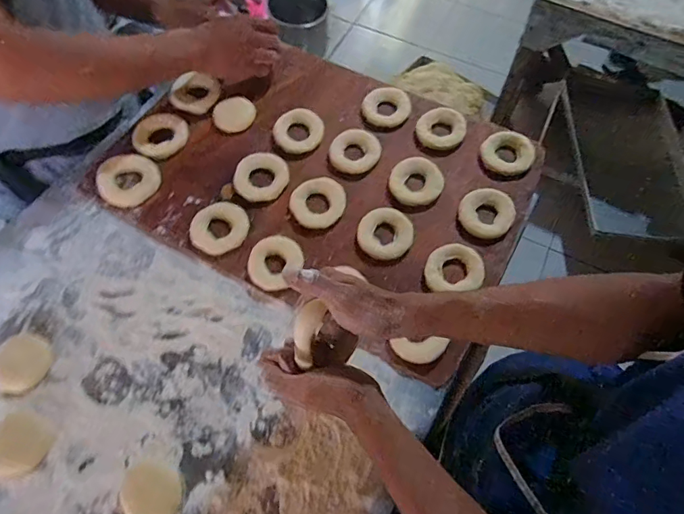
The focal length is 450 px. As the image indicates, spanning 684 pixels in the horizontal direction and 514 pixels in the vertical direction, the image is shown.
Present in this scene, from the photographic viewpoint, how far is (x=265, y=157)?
660mm

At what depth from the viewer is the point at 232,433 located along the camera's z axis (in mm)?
513

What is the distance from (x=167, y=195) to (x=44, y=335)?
0.24 metres

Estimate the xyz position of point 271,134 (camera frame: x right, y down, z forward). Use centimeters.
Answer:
(-10.9, -19.0, 68.9)

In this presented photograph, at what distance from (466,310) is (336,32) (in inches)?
76.84

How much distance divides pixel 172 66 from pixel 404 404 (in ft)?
2.00

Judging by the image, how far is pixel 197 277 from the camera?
598 millimetres

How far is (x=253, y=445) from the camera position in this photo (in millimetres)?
507

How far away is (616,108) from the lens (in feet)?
5.49

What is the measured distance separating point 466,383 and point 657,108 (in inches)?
64.60

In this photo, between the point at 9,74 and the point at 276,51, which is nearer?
the point at 9,74

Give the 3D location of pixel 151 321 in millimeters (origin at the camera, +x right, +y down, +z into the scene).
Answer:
(-245, 83, 572)

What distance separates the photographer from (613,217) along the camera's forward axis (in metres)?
1.42

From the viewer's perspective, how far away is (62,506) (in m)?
0.48

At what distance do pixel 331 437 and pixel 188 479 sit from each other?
0.532 feet

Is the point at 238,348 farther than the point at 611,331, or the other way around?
the point at 238,348

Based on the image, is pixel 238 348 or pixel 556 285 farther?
pixel 238 348

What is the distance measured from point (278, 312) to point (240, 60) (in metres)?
0.42

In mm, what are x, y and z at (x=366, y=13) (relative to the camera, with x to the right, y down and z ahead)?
(125, -1227, 2253)

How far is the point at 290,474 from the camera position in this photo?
0.49 meters

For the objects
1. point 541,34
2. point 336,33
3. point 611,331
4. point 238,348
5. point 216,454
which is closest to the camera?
point 611,331

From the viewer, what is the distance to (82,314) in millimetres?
574

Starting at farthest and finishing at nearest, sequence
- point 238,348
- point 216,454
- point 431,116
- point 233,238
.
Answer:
point 431,116
point 233,238
point 238,348
point 216,454
